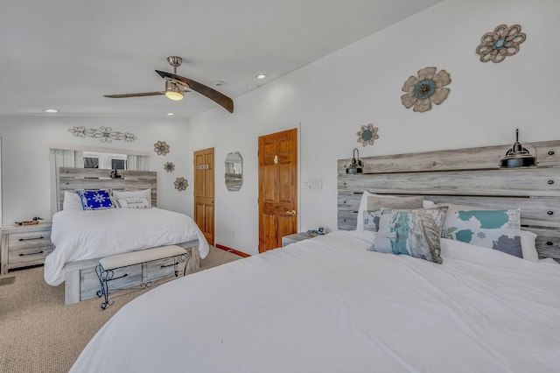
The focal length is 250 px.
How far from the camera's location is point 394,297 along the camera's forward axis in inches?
42.4

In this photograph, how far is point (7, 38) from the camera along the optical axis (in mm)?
2043

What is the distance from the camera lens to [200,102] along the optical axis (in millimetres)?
4340

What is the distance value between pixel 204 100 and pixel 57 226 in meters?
2.73

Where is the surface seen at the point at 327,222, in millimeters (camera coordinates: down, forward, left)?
(441, 3020, -578)

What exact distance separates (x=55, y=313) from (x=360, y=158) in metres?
3.40

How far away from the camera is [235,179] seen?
437cm

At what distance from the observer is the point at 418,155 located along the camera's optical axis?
2262mm

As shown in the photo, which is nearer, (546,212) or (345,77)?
(546,212)

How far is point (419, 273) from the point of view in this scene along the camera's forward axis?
1343 mm

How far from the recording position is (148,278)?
9.91ft

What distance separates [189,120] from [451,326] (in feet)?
19.0

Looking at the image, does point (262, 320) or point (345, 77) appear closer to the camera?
point (262, 320)

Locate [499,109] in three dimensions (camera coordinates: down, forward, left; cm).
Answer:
(-59, 189, -166)

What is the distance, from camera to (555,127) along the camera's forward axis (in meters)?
1.68

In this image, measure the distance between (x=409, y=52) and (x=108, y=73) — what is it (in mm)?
3260

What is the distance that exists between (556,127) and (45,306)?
4618 millimetres

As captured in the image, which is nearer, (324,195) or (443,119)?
(443,119)

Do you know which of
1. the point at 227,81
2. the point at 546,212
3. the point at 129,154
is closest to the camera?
the point at 546,212

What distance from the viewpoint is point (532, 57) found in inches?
69.4

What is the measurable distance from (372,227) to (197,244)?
7.99ft

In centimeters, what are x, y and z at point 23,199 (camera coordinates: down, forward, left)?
(20, 402, 415)

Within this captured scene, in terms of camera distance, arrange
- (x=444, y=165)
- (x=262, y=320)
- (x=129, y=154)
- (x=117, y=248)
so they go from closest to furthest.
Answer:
(x=262, y=320)
(x=444, y=165)
(x=117, y=248)
(x=129, y=154)
